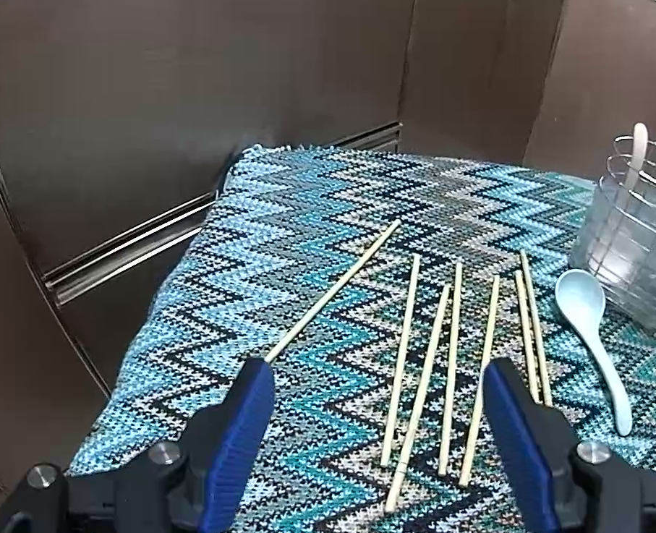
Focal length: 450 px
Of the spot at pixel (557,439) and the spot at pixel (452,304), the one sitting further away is the spot at pixel (452,304).
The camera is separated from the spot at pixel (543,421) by eight centimetres.
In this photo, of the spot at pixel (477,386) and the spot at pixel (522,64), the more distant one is the spot at pixel (522,64).
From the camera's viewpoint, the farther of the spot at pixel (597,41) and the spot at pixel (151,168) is the spot at pixel (597,41).
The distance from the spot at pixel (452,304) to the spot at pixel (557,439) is twenty-seven centimetres.
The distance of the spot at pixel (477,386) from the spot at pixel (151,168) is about thirty-eight centimetres.
